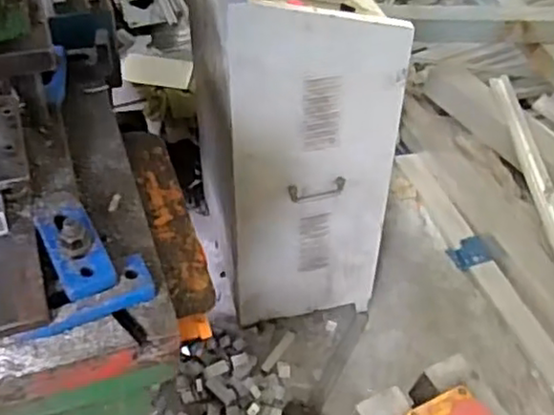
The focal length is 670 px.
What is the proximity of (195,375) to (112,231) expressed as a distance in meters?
0.82

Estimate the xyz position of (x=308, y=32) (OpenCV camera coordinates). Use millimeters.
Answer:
(51, -286, 1069)

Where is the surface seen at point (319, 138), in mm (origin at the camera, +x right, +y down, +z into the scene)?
(77, -130, 1236)

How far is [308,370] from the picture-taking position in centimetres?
156.8

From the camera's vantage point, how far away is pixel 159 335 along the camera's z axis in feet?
2.29

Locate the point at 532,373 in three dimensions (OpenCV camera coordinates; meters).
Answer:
(0.580, 0.372, 1.590)

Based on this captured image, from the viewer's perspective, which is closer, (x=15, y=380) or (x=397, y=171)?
(x=15, y=380)

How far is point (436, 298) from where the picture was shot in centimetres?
172.3

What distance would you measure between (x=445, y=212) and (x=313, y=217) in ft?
2.06

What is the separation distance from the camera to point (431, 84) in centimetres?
208.5

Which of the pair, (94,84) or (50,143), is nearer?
(50,143)

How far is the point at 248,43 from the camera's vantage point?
1052 mm

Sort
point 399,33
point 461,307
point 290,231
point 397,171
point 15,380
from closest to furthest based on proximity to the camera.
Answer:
point 15,380 → point 399,33 → point 290,231 → point 461,307 → point 397,171

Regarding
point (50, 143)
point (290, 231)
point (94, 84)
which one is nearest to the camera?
point (50, 143)

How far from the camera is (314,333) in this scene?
5.373ft

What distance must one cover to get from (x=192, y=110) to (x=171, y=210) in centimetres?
80.2

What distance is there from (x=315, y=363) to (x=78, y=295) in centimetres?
99.1

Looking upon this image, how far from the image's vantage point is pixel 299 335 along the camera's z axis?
5.350ft

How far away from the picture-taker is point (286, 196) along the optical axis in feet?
4.30

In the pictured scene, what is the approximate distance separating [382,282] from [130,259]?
3.673ft

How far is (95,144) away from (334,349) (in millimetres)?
933

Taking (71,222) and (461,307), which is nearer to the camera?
(71,222)

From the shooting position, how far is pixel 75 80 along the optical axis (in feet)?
3.07
